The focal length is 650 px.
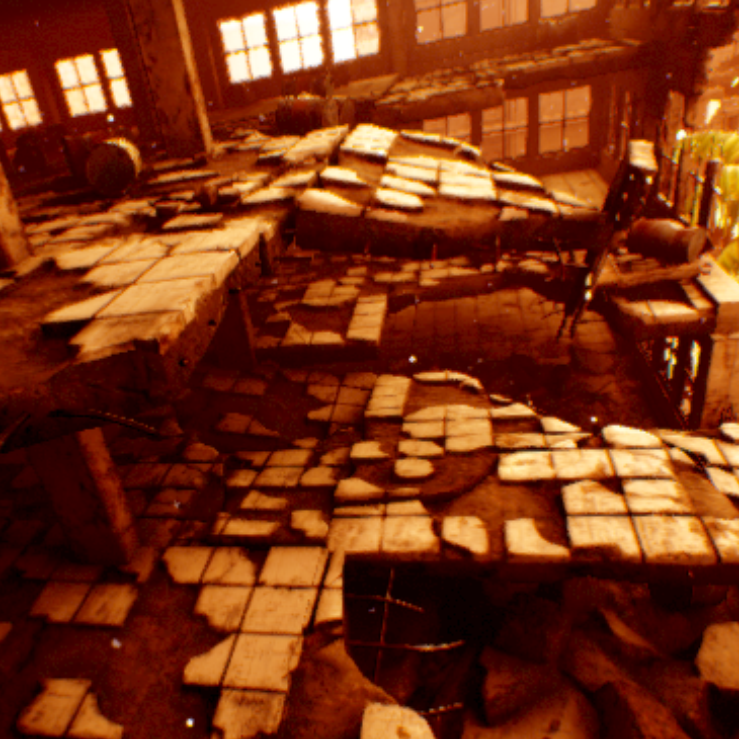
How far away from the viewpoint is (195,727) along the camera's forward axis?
453cm

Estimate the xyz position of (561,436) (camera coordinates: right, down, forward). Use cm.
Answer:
(216, 82, 784)

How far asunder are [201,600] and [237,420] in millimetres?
3980

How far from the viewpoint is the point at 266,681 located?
4773 mm

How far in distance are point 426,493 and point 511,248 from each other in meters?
2.53

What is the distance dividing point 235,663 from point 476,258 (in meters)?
10.5

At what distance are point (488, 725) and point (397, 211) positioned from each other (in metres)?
5.02

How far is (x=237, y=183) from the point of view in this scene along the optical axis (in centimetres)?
709

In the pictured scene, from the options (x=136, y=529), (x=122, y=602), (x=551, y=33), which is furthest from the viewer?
(x=551, y=33)

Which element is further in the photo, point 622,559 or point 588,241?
point 588,241

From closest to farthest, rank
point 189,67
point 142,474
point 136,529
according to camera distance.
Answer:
1. point 136,529
2. point 142,474
3. point 189,67

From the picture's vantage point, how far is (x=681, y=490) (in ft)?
21.4

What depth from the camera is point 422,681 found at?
23.0ft

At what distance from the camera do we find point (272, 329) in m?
11.7

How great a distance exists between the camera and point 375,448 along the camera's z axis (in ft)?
26.2

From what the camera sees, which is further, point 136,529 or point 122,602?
point 136,529

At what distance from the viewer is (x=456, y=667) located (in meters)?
7.03

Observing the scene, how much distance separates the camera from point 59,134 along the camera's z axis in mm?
15686

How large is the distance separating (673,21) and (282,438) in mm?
9149

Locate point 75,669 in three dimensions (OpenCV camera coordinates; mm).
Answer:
(-2553, 2614, 5079)

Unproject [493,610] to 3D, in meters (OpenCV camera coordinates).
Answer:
(1.39, 2.79, 7.43)

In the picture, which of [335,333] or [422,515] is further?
[335,333]

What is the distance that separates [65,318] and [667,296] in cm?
960
